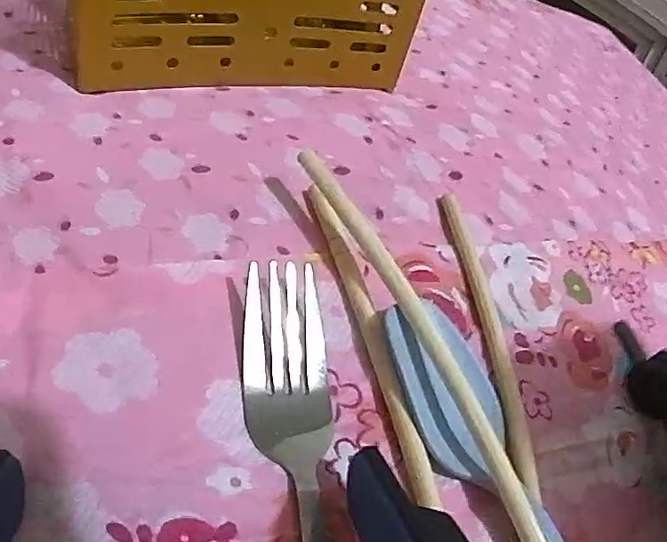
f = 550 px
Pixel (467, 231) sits 201 millimetres from the camera.
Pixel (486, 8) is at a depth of 419 millimetres.
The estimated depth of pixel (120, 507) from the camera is 107 millimetres.
